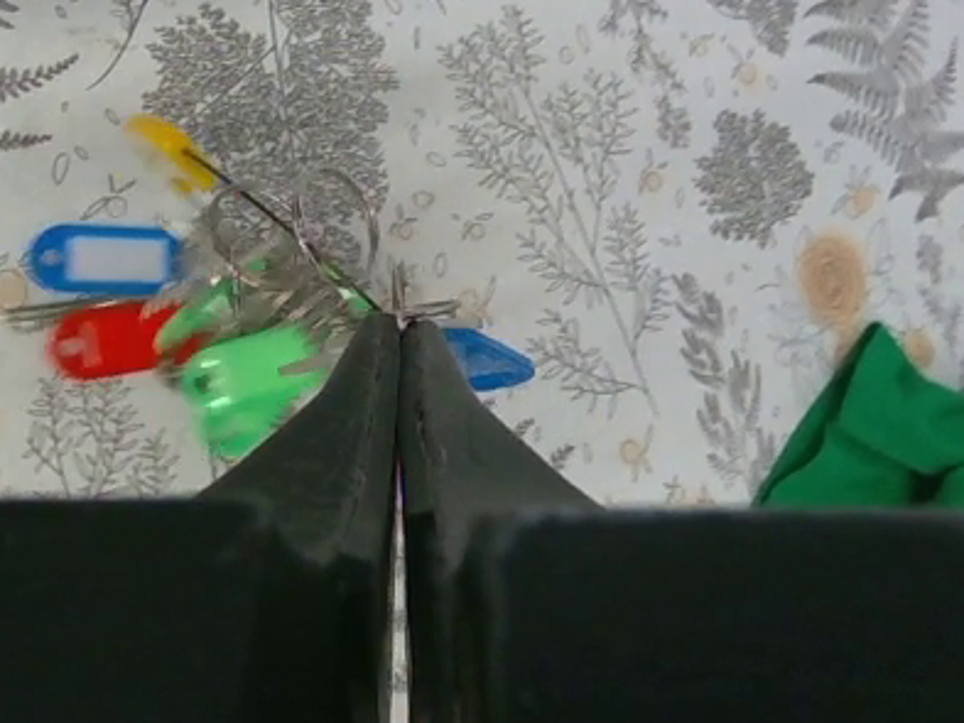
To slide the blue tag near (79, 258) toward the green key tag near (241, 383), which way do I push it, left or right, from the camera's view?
right
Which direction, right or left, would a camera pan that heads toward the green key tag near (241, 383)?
left
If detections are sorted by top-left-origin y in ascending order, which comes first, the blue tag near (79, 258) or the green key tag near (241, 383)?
the blue tag
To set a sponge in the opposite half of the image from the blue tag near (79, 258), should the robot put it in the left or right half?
right
